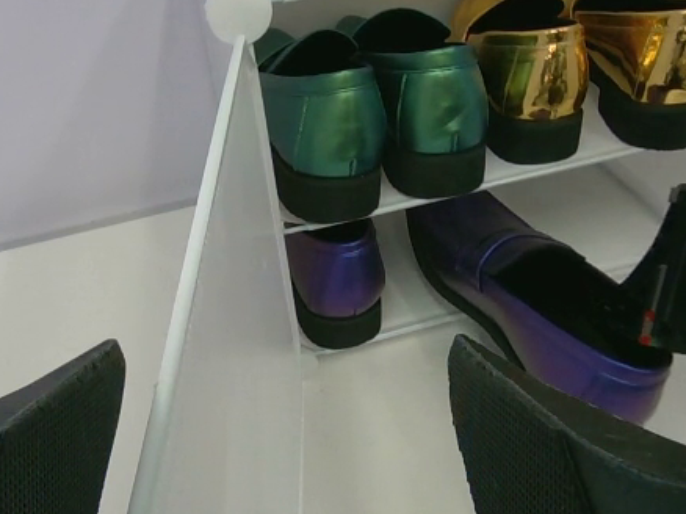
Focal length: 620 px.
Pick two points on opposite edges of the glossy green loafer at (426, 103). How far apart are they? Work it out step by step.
True span ≈ 15.6 cm
Edge pixels: (396, 10), (457, 195)
Apparent span = √((457 - 396)² + (195 - 10)²) = 195 px
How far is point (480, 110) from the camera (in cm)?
43.4
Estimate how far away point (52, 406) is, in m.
0.104
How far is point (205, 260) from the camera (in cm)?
19.8
